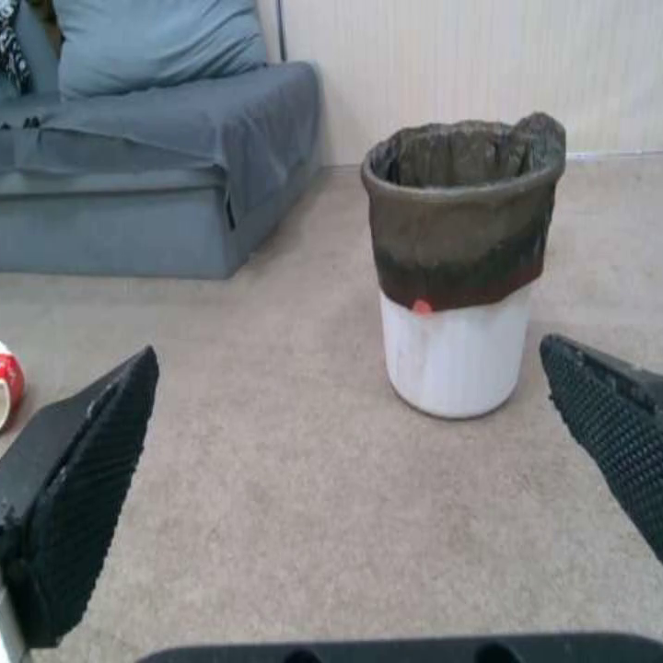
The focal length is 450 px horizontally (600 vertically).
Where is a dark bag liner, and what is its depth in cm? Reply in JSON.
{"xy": [462, 194], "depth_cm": 45.7}
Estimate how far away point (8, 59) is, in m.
1.671
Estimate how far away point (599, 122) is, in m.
1.405
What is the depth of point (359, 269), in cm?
102.2
